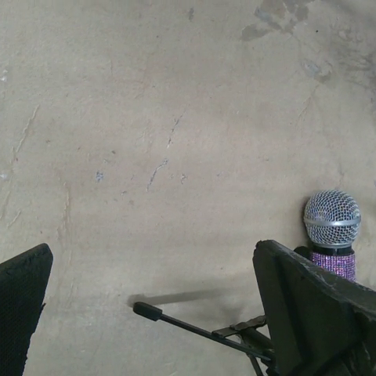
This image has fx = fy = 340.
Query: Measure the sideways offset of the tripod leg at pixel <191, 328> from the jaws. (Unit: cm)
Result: About 2.1 centimeters right, I think.
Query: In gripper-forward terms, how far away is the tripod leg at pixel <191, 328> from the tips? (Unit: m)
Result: 0.024 meters forward.
